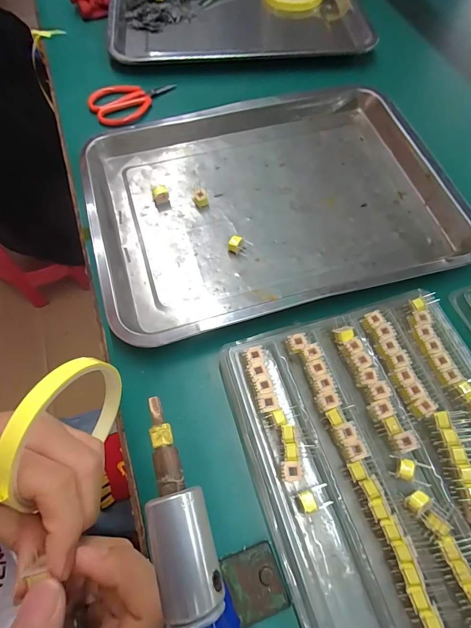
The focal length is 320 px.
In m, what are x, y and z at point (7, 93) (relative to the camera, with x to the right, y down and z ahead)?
(-0.443, -0.425, 0.663)

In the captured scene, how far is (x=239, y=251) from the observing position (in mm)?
338

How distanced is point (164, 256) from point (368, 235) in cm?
22.3

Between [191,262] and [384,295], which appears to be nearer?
[384,295]

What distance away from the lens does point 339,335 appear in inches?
10.84

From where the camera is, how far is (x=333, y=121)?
0.436 m

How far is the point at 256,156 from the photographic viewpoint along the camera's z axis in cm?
40.8

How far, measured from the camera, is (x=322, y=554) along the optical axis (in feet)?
0.684

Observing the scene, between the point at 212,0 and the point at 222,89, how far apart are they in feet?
0.676

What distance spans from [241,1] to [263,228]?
511 millimetres

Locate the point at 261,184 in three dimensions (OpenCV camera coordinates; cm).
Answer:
(3.2, -15.2, 39.3)

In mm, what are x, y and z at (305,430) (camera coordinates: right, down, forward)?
(55, 92, 239)

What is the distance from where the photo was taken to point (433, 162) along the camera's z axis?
372mm

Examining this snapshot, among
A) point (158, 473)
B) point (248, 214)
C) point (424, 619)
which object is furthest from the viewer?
point (248, 214)

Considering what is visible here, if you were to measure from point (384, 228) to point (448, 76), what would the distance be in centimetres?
35.6

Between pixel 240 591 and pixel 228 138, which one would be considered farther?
pixel 228 138

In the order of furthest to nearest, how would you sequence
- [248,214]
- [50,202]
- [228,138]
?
[50,202] > [228,138] > [248,214]

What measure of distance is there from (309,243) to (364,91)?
232mm

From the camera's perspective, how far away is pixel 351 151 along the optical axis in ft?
1.364

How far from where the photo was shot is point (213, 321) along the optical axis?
274mm

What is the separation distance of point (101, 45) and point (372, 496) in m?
0.647

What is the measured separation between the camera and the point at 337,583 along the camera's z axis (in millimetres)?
200

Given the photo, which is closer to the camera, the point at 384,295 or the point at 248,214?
the point at 384,295
